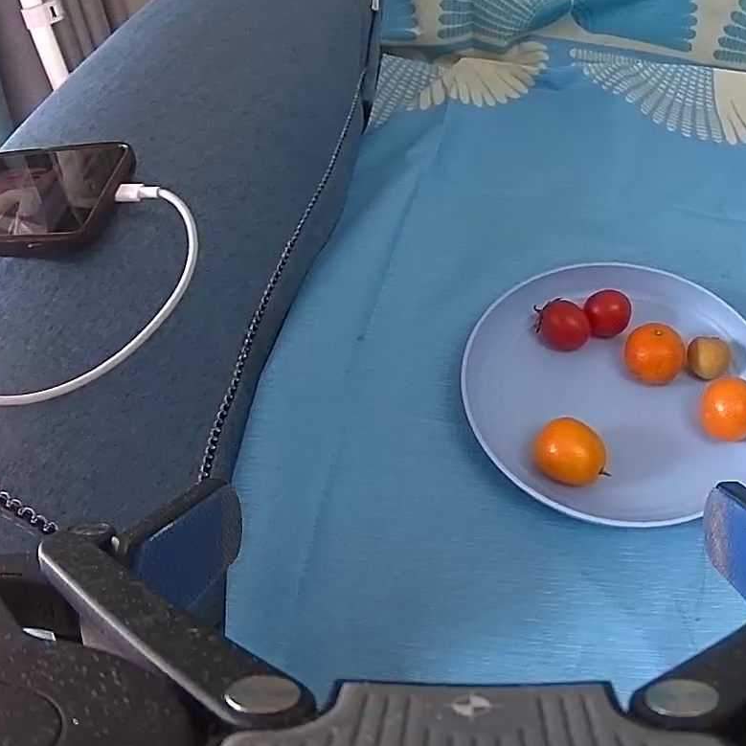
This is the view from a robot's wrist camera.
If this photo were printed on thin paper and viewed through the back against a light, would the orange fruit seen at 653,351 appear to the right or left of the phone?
left

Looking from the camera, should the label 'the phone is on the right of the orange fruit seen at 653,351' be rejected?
yes

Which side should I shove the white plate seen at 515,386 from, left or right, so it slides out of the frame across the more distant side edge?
right

